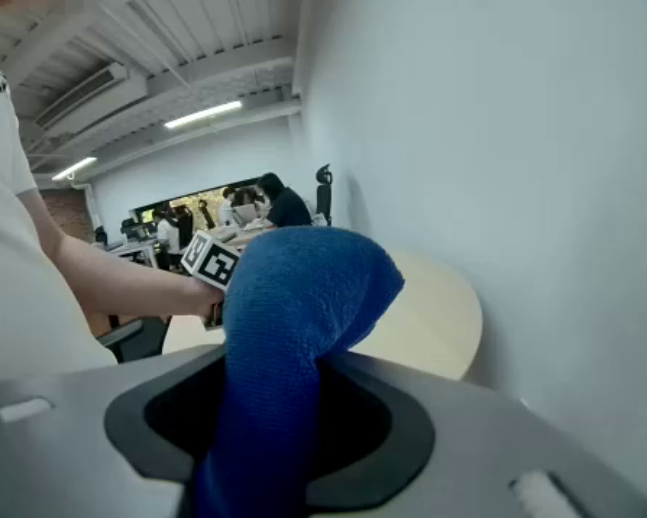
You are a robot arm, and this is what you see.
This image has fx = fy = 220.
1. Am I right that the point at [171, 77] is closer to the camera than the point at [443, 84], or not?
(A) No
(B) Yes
(A)
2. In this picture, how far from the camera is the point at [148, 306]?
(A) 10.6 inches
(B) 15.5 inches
(A)
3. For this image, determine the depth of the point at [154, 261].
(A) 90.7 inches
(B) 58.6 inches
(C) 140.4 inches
(A)
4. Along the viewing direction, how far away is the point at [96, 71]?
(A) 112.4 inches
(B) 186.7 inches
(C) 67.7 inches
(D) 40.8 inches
(D)
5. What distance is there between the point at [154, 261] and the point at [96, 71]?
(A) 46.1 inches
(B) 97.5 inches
(B)
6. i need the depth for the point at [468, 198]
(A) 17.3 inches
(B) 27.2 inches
(B)
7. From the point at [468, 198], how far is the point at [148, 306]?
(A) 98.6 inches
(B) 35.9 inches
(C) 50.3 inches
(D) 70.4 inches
(B)
